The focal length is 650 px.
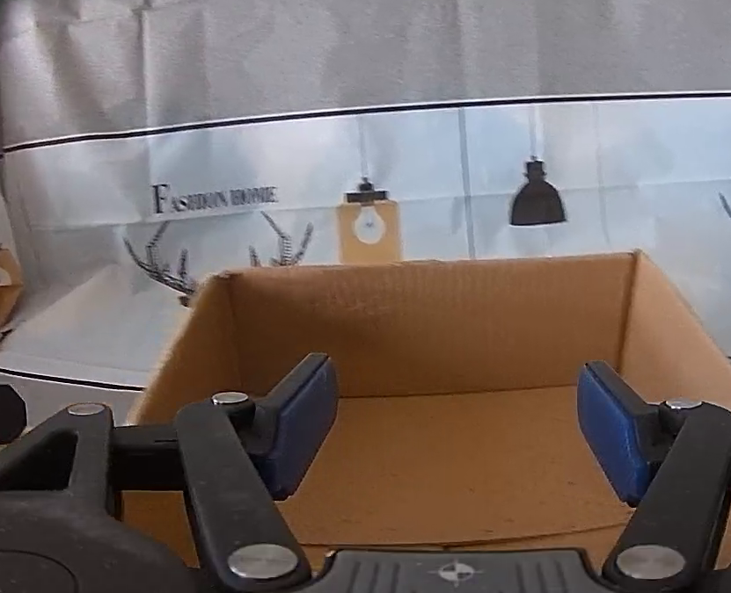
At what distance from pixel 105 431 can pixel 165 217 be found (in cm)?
59.0

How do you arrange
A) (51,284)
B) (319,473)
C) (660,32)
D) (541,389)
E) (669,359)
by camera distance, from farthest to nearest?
(51,284) > (660,32) > (541,389) > (319,473) > (669,359)

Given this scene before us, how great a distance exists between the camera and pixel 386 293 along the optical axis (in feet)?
1.369

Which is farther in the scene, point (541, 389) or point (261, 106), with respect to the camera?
point (261, 106)

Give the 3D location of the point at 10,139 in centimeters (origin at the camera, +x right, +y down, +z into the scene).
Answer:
(-38.7, -15.4, 61.8)

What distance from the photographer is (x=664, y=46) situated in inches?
22.96

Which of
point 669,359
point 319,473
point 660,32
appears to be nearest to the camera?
point 669,359

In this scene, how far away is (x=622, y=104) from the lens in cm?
60.2

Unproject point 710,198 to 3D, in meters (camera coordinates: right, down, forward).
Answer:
(0.356, -0.097, 0.610)

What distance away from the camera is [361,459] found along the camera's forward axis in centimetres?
40.7

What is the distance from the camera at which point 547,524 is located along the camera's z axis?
340 millimetres

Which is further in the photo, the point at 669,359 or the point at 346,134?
the point at 346,134

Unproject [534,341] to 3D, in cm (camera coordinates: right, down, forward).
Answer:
(11.2, 3.1, 43.0)

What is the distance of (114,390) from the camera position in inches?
20.74

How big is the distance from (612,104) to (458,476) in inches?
16.47

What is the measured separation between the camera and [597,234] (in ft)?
2.063

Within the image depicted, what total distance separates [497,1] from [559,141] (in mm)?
154

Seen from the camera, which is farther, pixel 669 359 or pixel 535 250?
pixel 535 250

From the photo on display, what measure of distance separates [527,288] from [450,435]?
0.107 meters

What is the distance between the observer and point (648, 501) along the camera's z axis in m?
0.068

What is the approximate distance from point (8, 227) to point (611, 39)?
65.4 centimetres

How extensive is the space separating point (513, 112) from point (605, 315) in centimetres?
27.6

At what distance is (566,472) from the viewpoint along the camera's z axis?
37.4cm
